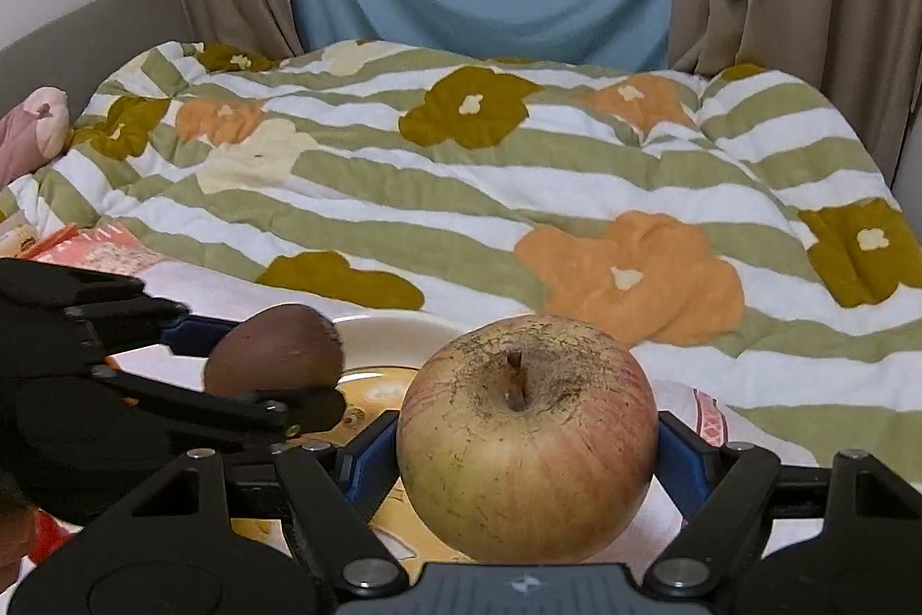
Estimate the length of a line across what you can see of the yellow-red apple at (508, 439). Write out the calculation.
True size: about 6.0 cm
Opposite edges: (396, 439), (658, 439)
Size in the image = 658 - 396 = 262 px
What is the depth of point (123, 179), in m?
0.86
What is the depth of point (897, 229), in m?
0.64
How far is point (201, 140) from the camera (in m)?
0.93
